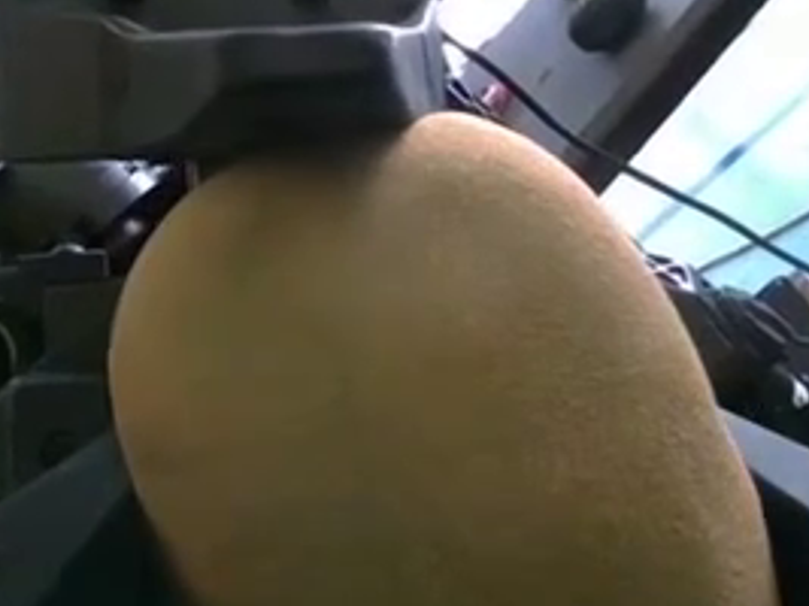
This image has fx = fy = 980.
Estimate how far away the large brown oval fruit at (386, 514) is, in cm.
7.6
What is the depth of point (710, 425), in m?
0.077
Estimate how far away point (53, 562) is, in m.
0.067
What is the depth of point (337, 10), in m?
0.127
